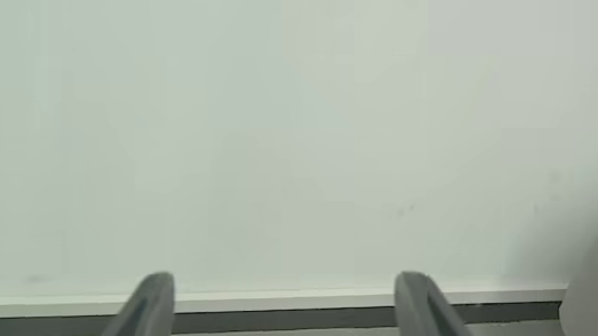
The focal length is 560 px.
I want to know how far the point at (30, 153) is from the camera.
[a] 61 cm [b] 43 cm
[a] 61 cm

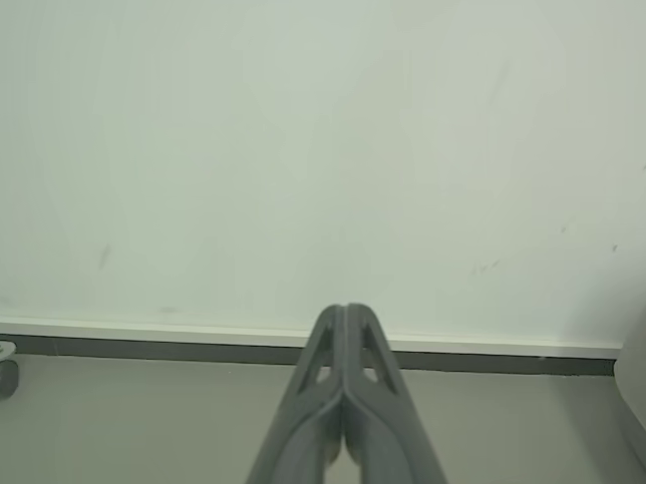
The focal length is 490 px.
I want to know how far the point at (520, 301) is from the camera.
[a] 76 cm [b] 149 cm
[a] 76 cm

